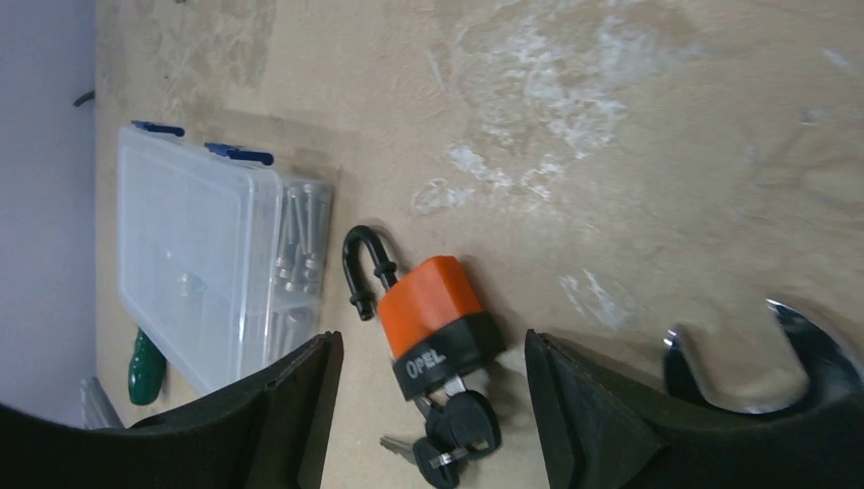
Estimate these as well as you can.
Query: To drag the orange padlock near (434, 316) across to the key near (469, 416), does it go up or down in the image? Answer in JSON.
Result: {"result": "down"}
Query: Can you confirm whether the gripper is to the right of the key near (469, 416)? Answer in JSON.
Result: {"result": false}
